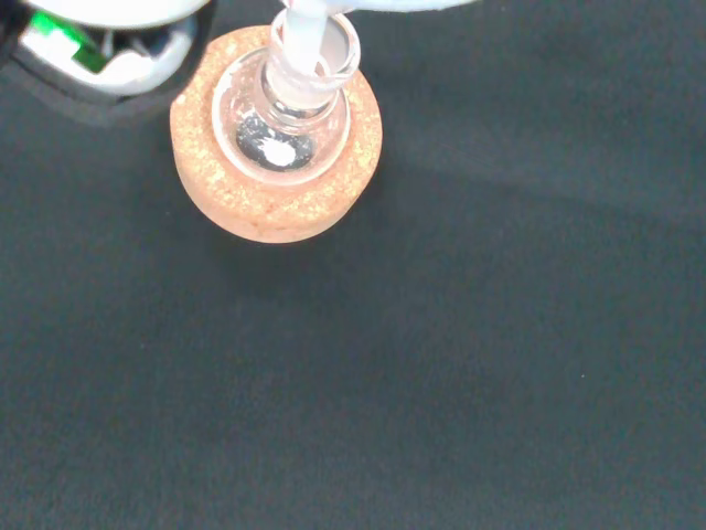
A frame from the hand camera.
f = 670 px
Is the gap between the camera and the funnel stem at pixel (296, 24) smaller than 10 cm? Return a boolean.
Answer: False
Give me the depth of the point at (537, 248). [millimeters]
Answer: Approx. 296 mm.
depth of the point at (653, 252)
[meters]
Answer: Approx. 0.308 m.
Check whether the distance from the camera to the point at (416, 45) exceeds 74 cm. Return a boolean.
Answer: False
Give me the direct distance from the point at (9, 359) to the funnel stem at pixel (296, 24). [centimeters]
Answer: Approx. 15.6 cm.
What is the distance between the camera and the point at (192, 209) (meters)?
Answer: Approx. 0.266 m.
